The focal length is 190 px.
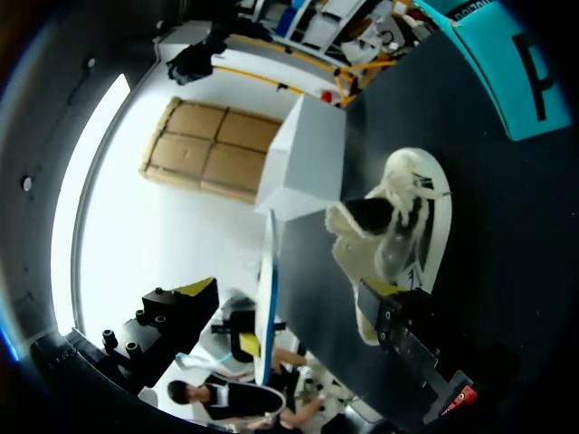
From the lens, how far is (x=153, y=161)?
4.082ft

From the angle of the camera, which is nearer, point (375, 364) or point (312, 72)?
point (375, 364)

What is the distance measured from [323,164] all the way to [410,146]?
0.708 feet

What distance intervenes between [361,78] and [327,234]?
7.261 feet

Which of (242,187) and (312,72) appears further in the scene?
(312,72)

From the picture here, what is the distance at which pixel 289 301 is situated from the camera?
0.552 metres

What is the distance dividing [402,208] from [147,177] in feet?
5.719

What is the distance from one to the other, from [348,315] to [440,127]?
347 millimetres

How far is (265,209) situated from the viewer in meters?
0.630

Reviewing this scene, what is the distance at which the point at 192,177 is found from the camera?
1.341 m

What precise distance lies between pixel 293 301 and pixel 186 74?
156.8 centimetres

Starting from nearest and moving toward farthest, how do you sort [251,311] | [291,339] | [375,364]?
[375,364] < [251,311] < [291,339]

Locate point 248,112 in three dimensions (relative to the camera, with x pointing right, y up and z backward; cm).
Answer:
(-37.8, 92.9, -154.5)

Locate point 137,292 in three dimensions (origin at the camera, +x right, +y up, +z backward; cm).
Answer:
(-133.0, -67.9, -117.1)

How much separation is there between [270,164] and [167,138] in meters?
1.176

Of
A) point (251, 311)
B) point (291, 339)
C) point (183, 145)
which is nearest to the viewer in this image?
point (251, 311)

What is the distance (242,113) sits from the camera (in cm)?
153.2

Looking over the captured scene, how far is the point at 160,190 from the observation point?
136.9 centimetres

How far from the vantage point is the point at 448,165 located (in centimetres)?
18.2

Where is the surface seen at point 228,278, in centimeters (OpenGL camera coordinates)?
(-51.1, -52.9, -148.2)

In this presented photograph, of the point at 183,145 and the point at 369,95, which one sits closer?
the point at 369,95

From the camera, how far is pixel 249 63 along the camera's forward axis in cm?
164.5

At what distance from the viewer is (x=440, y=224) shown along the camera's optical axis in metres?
0.162
